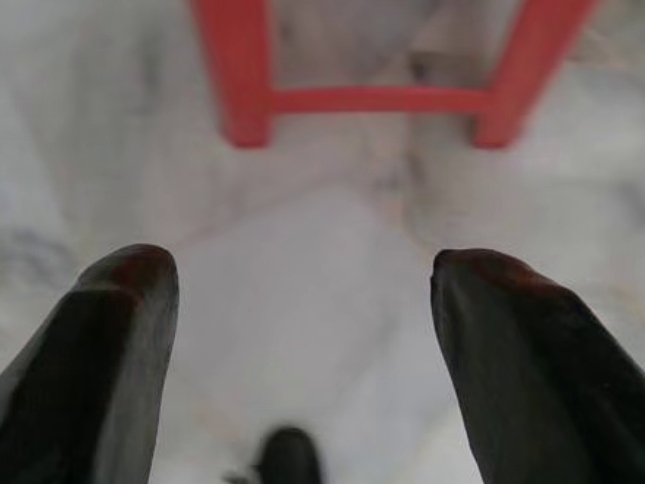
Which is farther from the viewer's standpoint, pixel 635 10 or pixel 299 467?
pixel 635 10

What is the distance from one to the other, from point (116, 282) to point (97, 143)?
67.5 centimetres

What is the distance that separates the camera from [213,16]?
1.287ft

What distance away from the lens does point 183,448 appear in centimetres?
65.1

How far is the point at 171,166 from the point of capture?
2.216 feet

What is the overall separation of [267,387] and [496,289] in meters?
0.608

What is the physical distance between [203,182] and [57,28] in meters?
0.317

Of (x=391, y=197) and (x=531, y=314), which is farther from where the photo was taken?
(x=391, y=197)

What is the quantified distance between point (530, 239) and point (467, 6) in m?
0.307

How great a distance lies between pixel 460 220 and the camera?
2.244 feet

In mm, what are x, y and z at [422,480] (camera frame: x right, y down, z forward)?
(107, 257, 650)

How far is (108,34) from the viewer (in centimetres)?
74.7

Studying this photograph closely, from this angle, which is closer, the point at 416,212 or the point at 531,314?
the point at 531,314

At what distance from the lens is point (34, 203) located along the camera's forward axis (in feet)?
2.226

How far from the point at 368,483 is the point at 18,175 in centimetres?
54.1

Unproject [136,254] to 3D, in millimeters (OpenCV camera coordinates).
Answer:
(-29, 2, 89)

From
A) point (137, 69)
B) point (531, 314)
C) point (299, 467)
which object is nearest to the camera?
point (531, 314)

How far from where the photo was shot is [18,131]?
71.3cm

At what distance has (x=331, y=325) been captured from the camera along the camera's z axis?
66.9cm

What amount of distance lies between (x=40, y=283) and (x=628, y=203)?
2.217ft

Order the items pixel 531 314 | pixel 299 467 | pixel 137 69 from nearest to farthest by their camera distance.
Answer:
1. pixel 531 314
2. pixel 299 467
3. pixel 137 69

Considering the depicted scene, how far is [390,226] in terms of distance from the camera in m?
0.683

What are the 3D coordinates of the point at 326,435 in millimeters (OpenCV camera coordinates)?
(3, 211, 653)
